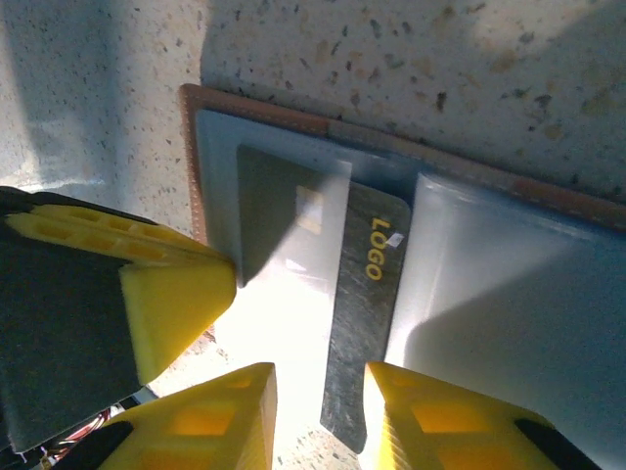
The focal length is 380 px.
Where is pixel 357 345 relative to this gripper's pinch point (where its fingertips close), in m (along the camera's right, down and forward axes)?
(0.010, -0.006, 0.012)

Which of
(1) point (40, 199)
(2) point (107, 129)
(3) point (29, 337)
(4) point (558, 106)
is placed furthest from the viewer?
(2) point (107, 129)

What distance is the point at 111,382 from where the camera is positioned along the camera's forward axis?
3.94 inches

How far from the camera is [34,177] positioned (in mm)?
293

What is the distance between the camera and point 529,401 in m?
0.078

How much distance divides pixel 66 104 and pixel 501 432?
0.235 metres

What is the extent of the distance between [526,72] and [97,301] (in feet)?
0.340

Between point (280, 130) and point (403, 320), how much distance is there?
5.6cm

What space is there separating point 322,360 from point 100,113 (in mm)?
151

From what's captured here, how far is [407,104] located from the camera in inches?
3.10

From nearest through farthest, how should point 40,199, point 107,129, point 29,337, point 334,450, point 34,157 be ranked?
1. point 29,337
2. point 40,199
3. point 334,450
4. point 107,129
5. point 34,157

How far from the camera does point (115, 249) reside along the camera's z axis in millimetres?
105

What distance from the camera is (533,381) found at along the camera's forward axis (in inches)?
2.97

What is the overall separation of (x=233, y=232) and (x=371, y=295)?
0.172 ft

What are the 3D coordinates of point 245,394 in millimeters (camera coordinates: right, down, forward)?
(-13, 30, 73)

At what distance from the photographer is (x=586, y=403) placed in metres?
0.070

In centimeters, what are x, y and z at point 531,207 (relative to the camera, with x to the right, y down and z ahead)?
(3.7, -0.5, 6.6)

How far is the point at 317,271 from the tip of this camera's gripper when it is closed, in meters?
0.028

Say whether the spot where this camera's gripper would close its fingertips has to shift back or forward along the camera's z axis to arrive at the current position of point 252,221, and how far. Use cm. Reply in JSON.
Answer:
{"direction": "forward", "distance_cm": 2.3}

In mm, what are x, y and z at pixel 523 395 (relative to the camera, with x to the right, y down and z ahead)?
(43, 32, 78)

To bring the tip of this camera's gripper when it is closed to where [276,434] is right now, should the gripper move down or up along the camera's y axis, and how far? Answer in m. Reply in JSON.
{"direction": "down", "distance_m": 0.055}

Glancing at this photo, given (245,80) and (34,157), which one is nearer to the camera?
(245,80)

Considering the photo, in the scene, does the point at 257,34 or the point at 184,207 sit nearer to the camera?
the point at 257,34

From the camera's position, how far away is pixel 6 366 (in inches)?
3.58

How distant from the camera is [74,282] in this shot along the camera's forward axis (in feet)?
0.299

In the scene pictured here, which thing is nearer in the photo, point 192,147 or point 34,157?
point 192,147

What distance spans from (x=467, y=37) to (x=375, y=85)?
0.067 ft
